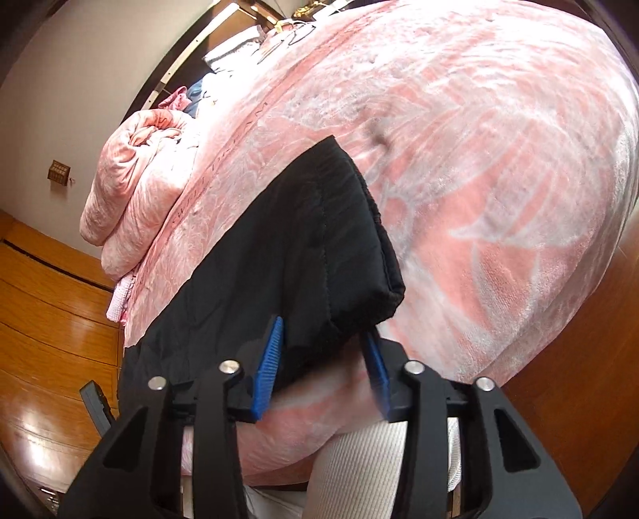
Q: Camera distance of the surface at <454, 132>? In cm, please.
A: 14.7 cm
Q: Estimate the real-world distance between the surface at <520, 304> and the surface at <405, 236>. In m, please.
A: 0.082 m
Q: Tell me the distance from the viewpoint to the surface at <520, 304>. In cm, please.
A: 9.4 cm
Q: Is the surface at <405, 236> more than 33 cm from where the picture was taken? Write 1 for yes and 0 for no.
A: 0
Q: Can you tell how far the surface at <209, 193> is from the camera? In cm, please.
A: 45.0 cm
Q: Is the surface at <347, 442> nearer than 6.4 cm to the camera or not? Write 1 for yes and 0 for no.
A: 0
